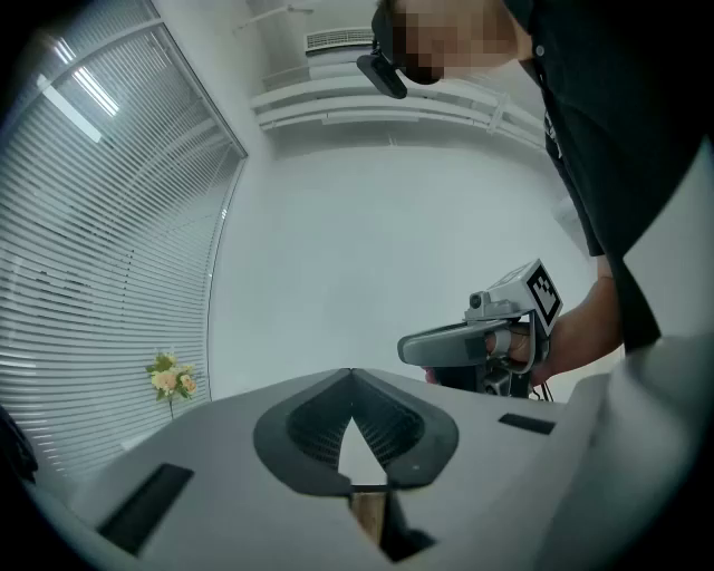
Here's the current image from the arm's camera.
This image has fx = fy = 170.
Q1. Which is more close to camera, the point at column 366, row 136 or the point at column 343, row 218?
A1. The point at column 343, row 218

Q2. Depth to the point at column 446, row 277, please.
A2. Approx. 0.976 m

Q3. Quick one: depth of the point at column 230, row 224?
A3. Approx. 0.865 m

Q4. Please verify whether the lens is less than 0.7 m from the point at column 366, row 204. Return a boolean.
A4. False

